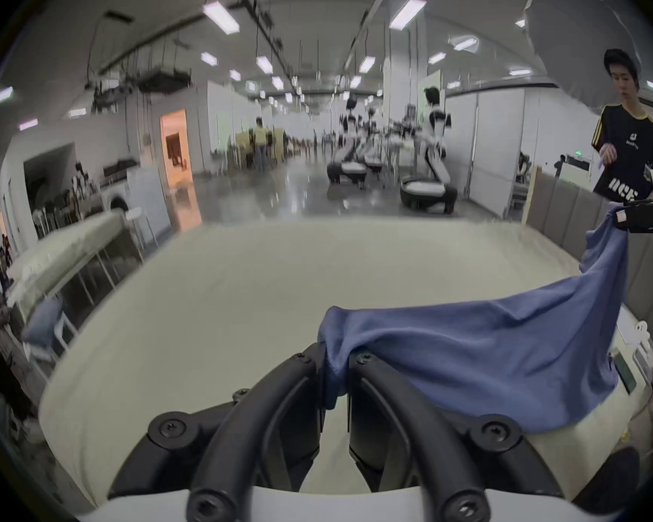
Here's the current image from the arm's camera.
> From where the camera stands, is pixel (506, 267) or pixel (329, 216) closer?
pixel (506, 267)
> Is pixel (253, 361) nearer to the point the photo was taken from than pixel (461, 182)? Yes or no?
yes
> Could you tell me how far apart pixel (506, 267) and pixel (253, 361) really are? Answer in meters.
0.86 m
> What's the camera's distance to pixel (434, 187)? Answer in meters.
2.27 m
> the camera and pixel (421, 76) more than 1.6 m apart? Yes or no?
yes
